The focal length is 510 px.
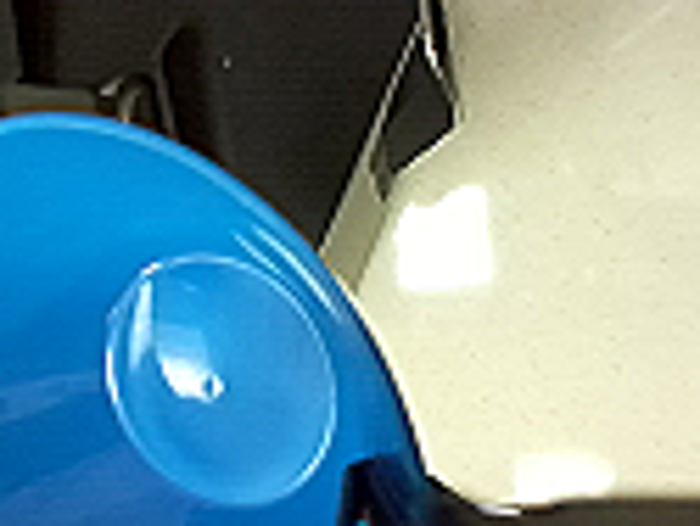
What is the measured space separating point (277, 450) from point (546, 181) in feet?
2.035

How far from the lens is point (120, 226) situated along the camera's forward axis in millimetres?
163

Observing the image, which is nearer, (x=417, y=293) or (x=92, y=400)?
(x=92, y=400)

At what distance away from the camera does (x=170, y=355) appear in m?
0.185

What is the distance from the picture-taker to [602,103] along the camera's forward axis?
26.25 inches

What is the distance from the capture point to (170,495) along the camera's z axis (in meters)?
0.186

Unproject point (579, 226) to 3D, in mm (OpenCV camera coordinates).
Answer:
(304, -49, 702)

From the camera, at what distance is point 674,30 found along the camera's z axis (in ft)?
2.090

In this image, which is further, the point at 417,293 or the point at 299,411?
the point at 417,293

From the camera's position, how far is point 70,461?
0.178m

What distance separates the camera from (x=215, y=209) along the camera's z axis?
14.3cm

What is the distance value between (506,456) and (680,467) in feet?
0.725

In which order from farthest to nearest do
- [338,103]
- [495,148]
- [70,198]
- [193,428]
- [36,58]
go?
[495,148] > [36,58] > [338,103] > [193,428] > [70,198]

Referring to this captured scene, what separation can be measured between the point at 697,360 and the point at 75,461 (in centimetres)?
76.2

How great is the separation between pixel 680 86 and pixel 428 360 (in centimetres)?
47.7

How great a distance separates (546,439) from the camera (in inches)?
29.97

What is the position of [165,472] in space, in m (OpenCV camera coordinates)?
(-0.071, 0.081, 0.189)

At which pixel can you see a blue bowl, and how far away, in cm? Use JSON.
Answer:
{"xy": [120, 338], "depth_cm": 18.8}
